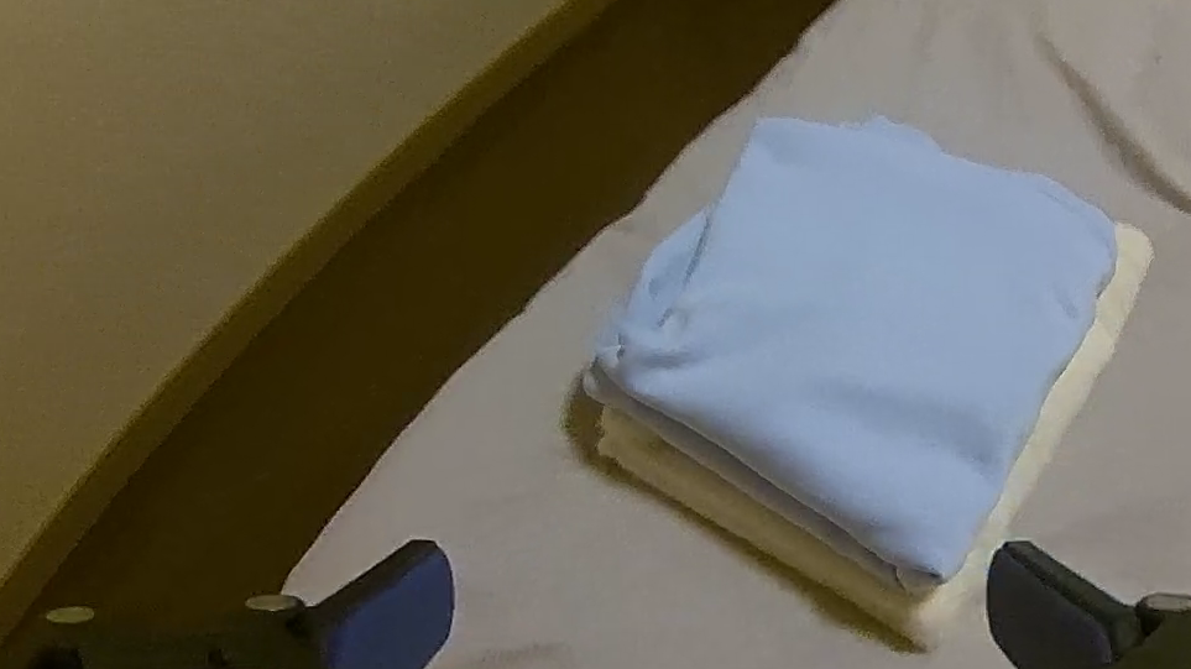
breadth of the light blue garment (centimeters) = 22.0
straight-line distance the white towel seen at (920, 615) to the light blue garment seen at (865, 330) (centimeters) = 14.7
